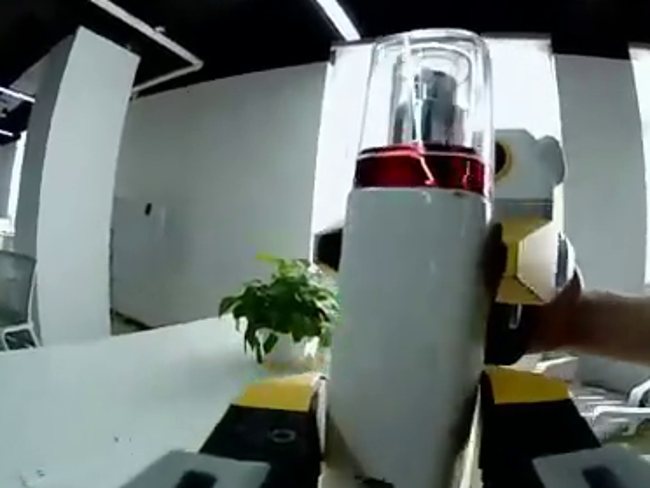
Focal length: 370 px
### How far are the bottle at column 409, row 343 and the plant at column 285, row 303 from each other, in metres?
roughly 1.008 m

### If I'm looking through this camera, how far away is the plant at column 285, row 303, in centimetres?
roughly 107.0 cm

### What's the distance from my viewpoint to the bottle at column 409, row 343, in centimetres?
roughly 8.2 cm

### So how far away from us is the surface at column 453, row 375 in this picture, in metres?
roughly 0.082 m

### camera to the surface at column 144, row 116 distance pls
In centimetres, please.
roughly 352.1 cm

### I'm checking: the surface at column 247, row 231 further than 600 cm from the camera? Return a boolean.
false

